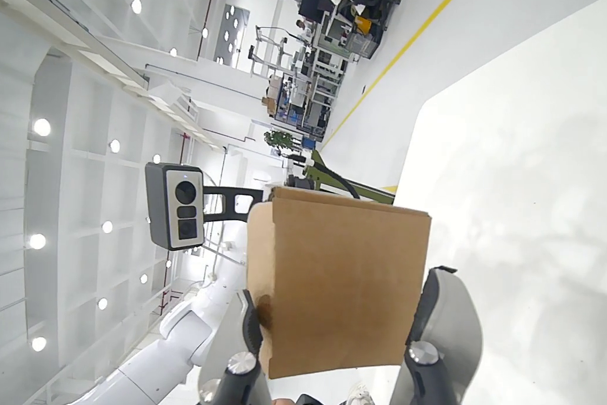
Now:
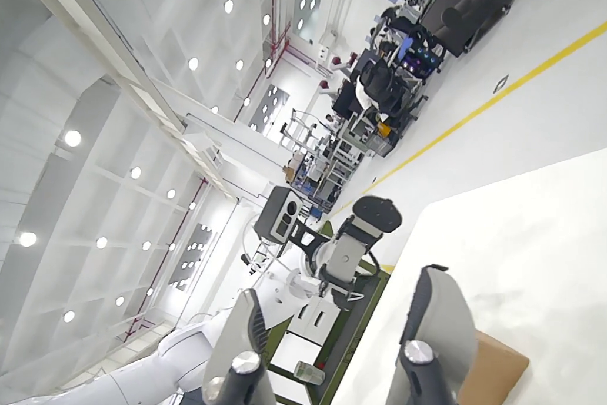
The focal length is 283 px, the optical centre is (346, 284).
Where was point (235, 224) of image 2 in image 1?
[230, 176]
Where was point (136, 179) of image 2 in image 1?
[118, 153]
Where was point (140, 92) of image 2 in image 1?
[91, 56]
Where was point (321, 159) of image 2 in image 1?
[301, 79]
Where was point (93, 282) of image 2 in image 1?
[113, 267]
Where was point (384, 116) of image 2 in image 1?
[360, 7]
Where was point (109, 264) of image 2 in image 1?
[121, 245]
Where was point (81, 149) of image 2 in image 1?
[54, 136]
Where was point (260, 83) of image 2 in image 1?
[214, 6]
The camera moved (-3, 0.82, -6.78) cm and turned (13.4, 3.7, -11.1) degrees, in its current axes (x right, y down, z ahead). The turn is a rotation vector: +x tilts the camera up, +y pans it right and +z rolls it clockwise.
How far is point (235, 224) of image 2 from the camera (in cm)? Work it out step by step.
Same point in image 1: (230, 176)
Lens distortion: small
With the camera's turn undone = (230, 176) rotated by (-13.4, -3.7, 11.1) degrees = (233, 224)
Parallax in x = 233 − 235 = -2 px, too small to triangulate
Depth by eye ≈ 589.2 cm
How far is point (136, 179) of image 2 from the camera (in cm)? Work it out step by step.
Same point in image 1: (118, 153)
Lens distortion: too large to triangulate
Depth by eye ≈ 450.8 cm
